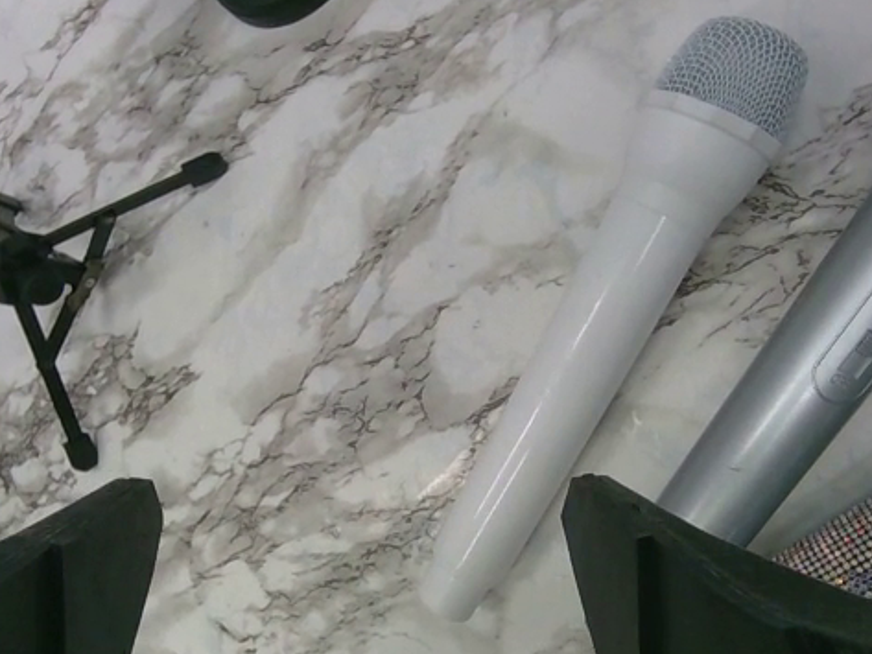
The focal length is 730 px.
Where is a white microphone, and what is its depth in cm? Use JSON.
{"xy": [719, 109], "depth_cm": 21.8}
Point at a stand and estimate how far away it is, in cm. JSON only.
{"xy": [26, 275], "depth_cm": 37.5}
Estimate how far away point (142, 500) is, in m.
0.140
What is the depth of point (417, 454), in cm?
32.3
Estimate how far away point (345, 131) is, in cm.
34.6
